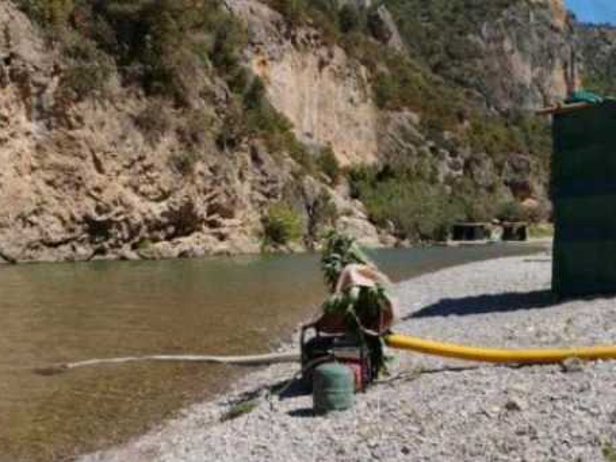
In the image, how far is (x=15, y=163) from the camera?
41.4m

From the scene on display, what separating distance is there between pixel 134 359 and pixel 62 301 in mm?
9743

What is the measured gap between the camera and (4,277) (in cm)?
3053

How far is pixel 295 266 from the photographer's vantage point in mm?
40691

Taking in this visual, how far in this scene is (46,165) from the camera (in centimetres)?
4301

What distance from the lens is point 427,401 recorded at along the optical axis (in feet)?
26.8

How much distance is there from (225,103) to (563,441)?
53958 mm

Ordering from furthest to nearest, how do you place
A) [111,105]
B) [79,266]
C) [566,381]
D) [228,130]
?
[228,130]
[111,105]
[79,266]
[566,381]

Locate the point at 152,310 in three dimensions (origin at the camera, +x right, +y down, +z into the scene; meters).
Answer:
(-3.72, 1.91, 20.33)

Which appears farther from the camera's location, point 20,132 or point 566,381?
point 20,132

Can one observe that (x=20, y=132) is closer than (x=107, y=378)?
No

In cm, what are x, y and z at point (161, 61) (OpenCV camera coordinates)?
(-896, -1037, 5218)

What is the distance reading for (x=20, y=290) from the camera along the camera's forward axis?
25110mm

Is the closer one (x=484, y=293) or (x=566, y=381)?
(x=566, y=381)

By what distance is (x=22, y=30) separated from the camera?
141 ft

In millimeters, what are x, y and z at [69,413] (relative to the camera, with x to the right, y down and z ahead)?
(-2803, 2150, 10024)

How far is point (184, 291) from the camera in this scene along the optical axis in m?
25.6

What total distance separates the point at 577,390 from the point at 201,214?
149 feet

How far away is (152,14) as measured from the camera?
52.2 m

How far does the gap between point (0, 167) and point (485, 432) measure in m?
37.3

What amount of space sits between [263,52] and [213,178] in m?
26.8

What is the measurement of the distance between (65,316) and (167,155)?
32.3m

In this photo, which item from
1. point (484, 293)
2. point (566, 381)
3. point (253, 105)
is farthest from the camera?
point (253, 105)
